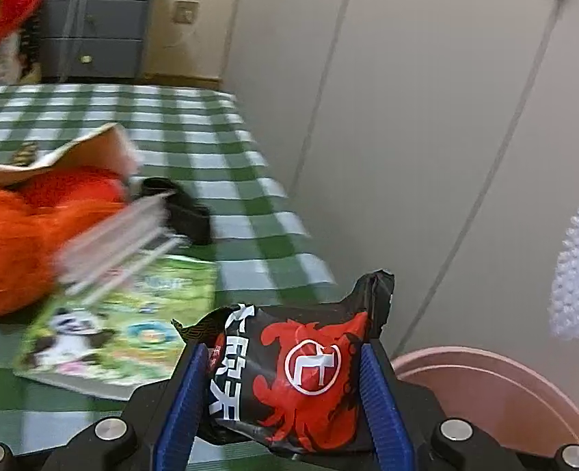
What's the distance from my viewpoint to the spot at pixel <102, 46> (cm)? 105.0 cm
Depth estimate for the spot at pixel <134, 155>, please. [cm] 30.1 cm
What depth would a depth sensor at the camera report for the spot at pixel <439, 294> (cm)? 47.6 cm
